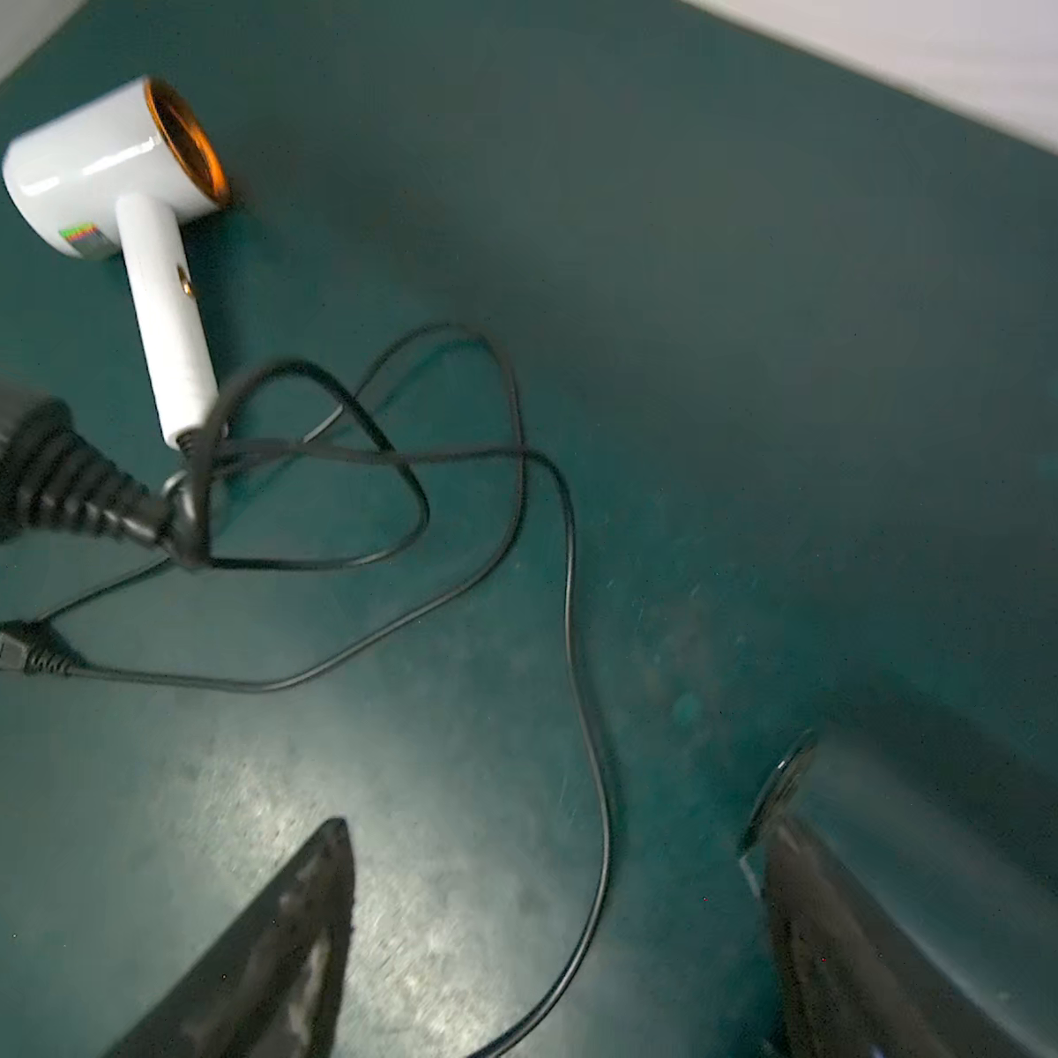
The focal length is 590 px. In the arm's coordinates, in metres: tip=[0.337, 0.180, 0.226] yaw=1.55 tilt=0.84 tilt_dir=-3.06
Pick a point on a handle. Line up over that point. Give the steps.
Handle: at (168, 317)
Where the gripper would land: (603, 795)
Offset right in the picture ≈ -0.268 m
Offset up in the picture ≈ 0.259 m
Picture right, in the arm's axes = (cos(yaw), sin(yaw)) = (cos(1.55), sin(1.55)) = (0.021, 1.000)
Picture up, in the arm's axes = (-sin(yaw), cos(yaw)) = (-1.000, 0.021)
Move = offset right · picture right + offset up · picture up = -0.268 · (0.021, 1.000) + 0.259 · (-1.000, 0.021) = (-0.265, -0.263) m
Goal = tip + move = (0.337, 0.180) + (-0.265, -0.263) = (0.072, -0.083) m
Distance to move = √((-0.265)² + (-0.263)²) = 0.373 m
Lined up already (within 0.02 m)? 0.373 ≥ 0.02, so no
